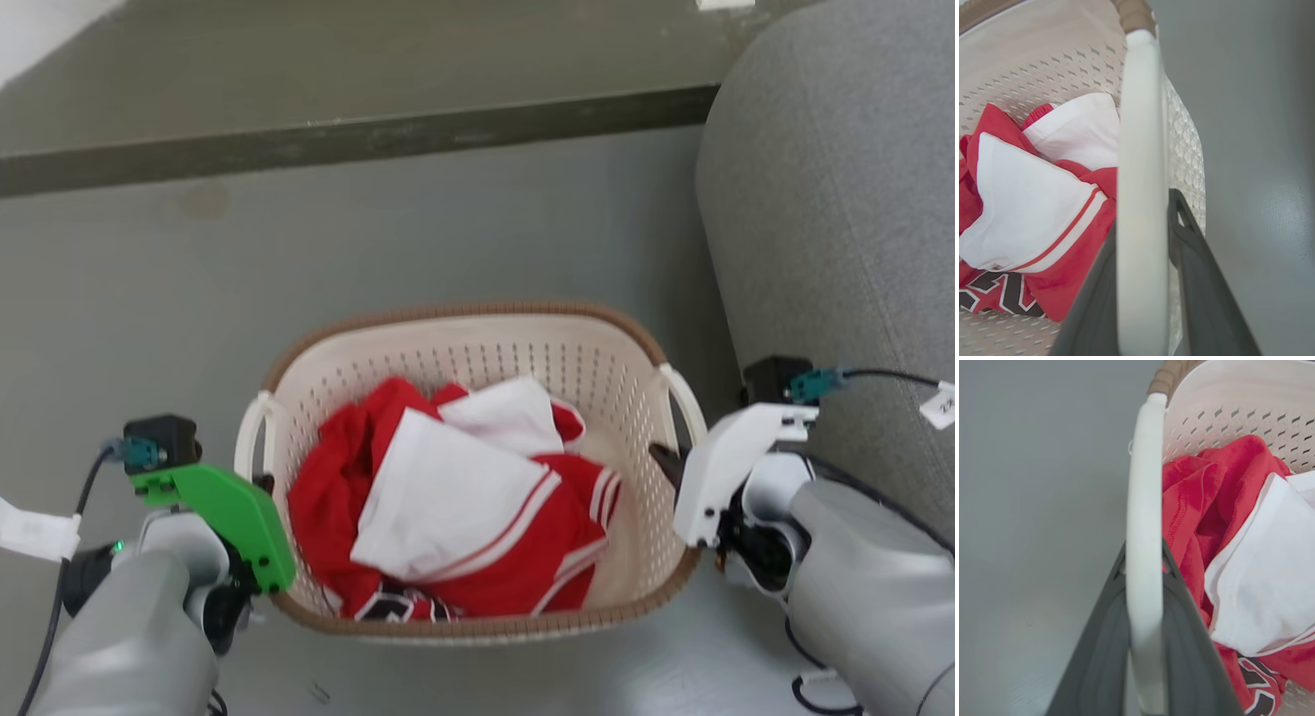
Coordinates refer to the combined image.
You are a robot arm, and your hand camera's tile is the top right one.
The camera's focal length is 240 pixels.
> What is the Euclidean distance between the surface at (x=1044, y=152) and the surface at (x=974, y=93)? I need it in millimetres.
79 millimetres
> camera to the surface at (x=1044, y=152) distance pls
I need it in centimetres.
22.7 centimetres
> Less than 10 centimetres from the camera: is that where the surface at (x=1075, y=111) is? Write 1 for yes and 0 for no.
0
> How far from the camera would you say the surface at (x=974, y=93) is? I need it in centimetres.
21.6 centimetres
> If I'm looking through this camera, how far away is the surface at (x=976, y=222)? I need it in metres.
0.230 metres
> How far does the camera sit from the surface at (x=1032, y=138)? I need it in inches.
8.7 inches
